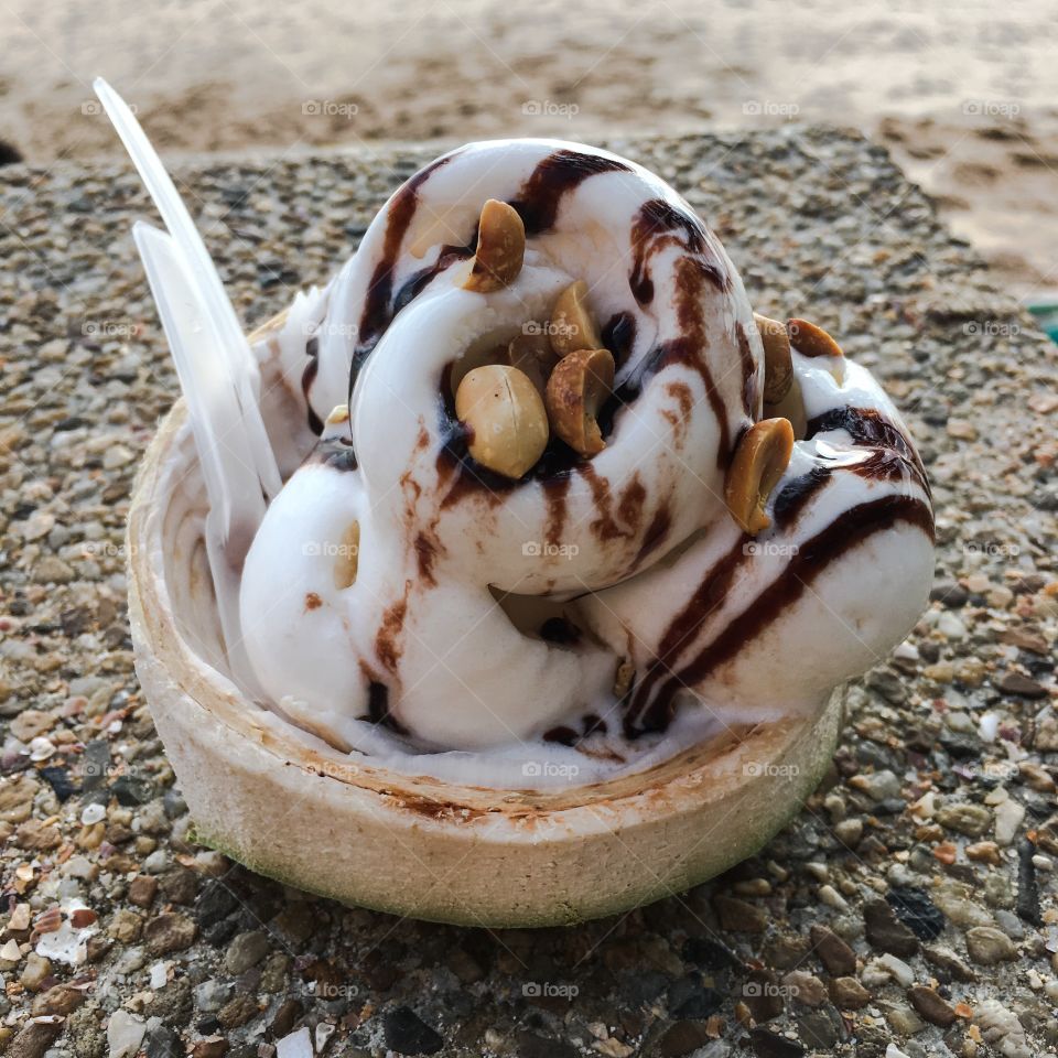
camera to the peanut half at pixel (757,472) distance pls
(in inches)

10.7 in.

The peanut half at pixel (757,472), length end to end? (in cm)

1.6 cm.

